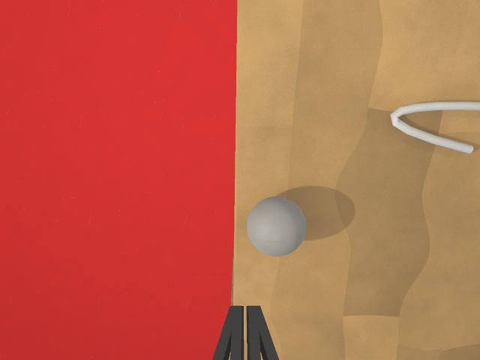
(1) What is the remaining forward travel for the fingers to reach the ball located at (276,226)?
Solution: roughly 119 mm
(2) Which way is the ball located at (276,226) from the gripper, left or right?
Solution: right
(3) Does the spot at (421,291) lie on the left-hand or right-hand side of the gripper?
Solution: right
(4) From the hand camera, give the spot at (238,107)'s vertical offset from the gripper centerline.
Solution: 54 mm up
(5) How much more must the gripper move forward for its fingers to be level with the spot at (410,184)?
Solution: roughly 161 mm
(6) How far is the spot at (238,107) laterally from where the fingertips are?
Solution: 4 mm left
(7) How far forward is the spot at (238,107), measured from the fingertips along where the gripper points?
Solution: roughly 160 mm
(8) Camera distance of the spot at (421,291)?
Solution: roughly 300 mm
